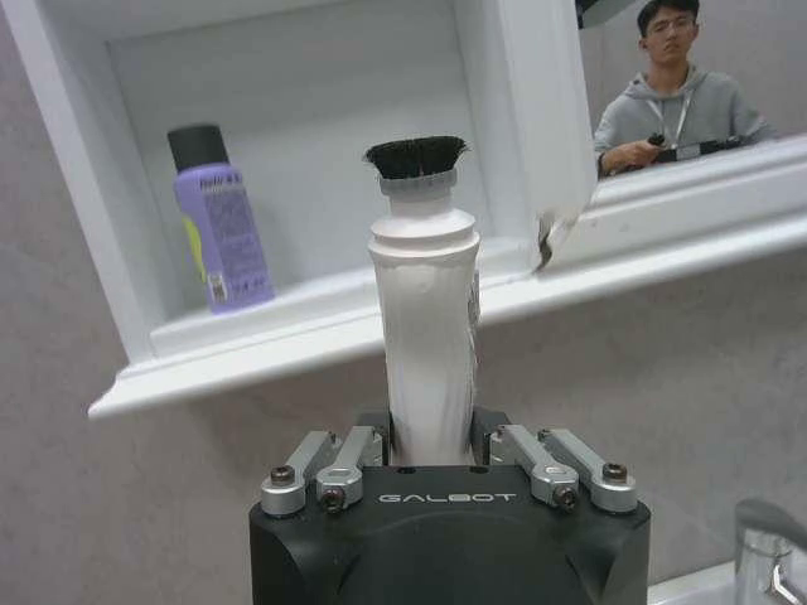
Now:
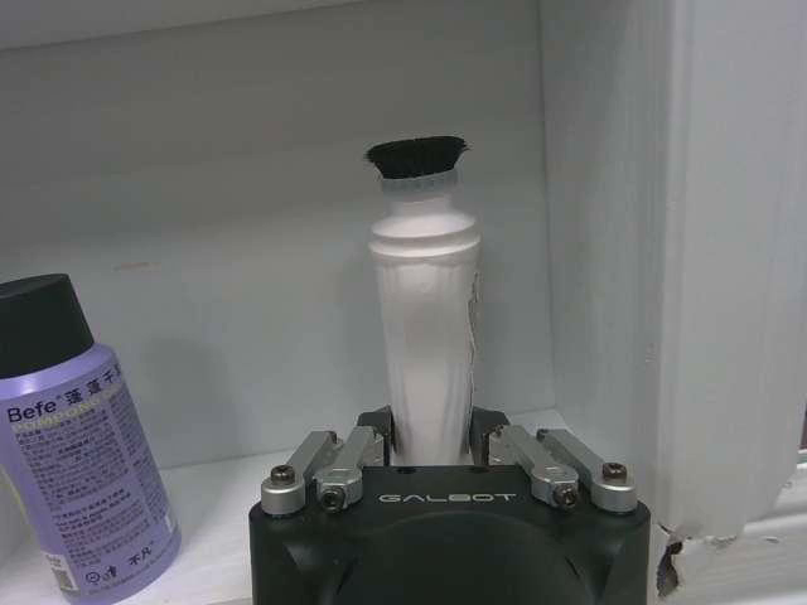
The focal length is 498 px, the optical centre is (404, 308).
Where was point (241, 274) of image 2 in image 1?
[295, 150]
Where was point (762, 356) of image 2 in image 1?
[559, 113]
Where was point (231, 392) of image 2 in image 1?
[290, 228]
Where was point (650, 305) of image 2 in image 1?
[507, 99]
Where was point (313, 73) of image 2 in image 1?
[331, 33]
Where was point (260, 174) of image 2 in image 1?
[304, 90]
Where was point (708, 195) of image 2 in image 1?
[518, 37]
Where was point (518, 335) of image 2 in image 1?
[461, 180]
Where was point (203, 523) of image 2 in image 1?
[283, 288]
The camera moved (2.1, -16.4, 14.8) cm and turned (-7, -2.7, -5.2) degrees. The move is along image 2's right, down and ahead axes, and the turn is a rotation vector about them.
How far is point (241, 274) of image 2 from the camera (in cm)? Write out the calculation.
In image 1: (295, 150)
Lens distortion: small
Without the rotation = (295, 150) rotated by (7, 2.7, 5.2) degrees = (333, 73)
Disparity in y = 73 − 274 = -201 px
Pixels from centre = 73 − 308 = -235 px
Depth = (focal length × move down − pixels from centre × move ahead) ÷ disparity = (498 × (-16.4) − (-235) × 14.8) ÷ (-201) = (-8167.2 − (-3478)) ÷ (-201) = -4689.2 ÷ (-201) = 23.3 cm
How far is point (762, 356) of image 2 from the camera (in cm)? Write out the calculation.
In image 1: (559, 113)
Lens distortion: small
Without the rotation = (559, 113) rotated by (7, 2.7, 5.2) degrees = (616, 52)
Disparity in y = 52 − 356 = -304 px
Pixels from centre = 52 − 308 = -256 px
Depth = (focal length × move down − pixels from centre × move ahead) ÷ disparity = (498 × (-16.4) − (-256) × 14.8) ÷ (-304) = (-8167.2 − (-3788.8)) ÷ (-304) = -4378.4 ÷ (-304) = 14.4 cm
